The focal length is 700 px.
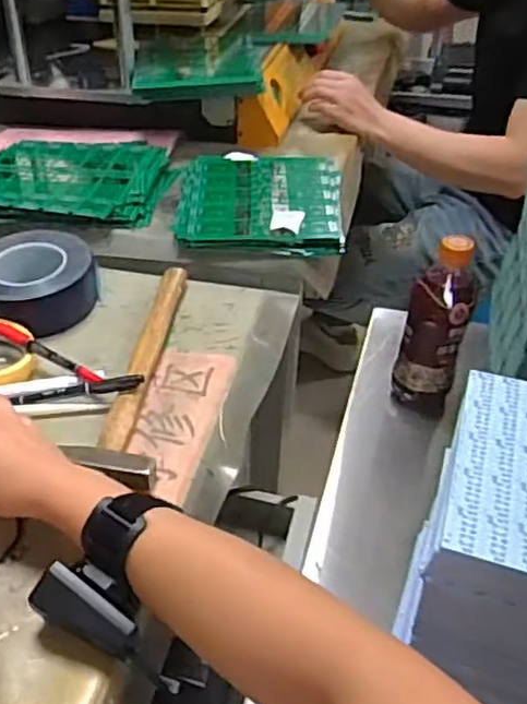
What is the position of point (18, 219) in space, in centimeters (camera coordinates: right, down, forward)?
(-32.2, -17.0, 86.9)

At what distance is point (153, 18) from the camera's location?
1.162 metres

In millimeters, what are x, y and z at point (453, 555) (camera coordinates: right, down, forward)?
(102, 116, 419)

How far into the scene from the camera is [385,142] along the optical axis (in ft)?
3.684

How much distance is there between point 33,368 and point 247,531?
281 mm

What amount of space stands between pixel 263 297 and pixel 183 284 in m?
0.086

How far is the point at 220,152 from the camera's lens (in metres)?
1.008

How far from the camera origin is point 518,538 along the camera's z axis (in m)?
0.426

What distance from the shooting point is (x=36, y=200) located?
2.853ft

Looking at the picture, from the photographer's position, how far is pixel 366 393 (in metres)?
0.909

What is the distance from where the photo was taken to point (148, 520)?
1.391 ft

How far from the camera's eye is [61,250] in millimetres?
718

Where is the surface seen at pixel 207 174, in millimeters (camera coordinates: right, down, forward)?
(-84, -238, 950)

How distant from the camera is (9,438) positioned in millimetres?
476
